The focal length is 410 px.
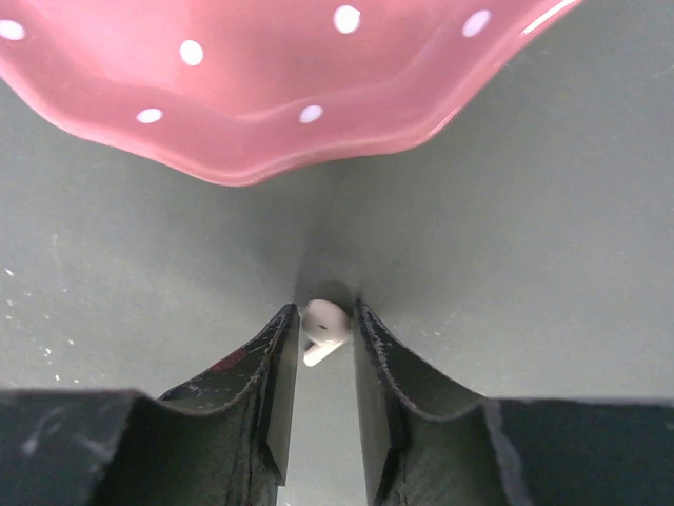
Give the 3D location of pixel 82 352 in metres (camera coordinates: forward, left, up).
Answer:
(0.193, 0.120, -0.046)

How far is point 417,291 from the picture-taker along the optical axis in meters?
0.14

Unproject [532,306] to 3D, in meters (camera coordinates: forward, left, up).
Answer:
(0.135, -0.064, -0.016)

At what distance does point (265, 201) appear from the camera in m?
0.14

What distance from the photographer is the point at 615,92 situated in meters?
0.10

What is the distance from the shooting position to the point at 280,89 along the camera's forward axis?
111 mm

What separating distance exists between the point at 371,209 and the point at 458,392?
7.1 centimetres

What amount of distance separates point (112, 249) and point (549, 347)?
16.6 centimetres

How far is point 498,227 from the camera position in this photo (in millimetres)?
126

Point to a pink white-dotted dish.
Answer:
[263, 105]

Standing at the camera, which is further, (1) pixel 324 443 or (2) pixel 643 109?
(1) pixel 324 443

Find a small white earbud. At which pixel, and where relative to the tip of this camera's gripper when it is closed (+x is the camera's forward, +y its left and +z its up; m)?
(324,329), offset (-0.001, 0.001, -0.006)

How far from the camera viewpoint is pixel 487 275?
0.438ft

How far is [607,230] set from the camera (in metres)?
0.12

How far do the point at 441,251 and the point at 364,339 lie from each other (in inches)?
1.70

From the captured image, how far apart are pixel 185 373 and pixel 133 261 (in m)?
0.06

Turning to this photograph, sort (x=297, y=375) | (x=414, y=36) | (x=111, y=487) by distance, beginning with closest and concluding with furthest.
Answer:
1. (x=111, y=487)
2. (x=414, y=36)
3. (x=297, y=375)

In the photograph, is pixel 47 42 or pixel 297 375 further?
pixel 297 375

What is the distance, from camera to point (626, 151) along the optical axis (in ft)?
0.36
